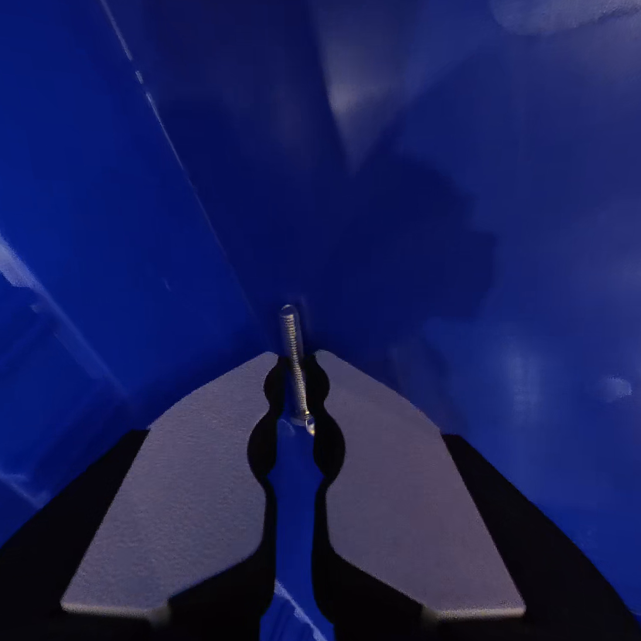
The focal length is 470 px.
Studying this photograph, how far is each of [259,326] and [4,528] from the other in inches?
3.29

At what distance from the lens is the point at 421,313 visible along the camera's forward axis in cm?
12.3

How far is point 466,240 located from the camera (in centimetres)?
10.8

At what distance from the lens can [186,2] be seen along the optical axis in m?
0.096

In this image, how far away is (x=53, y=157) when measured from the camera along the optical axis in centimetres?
9.0

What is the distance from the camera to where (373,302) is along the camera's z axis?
0.413 ft

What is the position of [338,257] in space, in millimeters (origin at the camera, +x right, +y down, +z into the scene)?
(4, -14, 120)

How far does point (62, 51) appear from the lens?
93mm

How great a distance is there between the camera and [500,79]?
0.089 m

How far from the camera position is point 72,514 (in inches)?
2.78

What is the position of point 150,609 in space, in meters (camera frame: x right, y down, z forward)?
(-0.023, 0.039, 0.057)

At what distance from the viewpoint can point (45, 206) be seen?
0.088 meters

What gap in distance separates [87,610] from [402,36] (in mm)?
102

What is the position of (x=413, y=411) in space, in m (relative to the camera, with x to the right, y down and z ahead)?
(0.020, 0.021, 0.101)
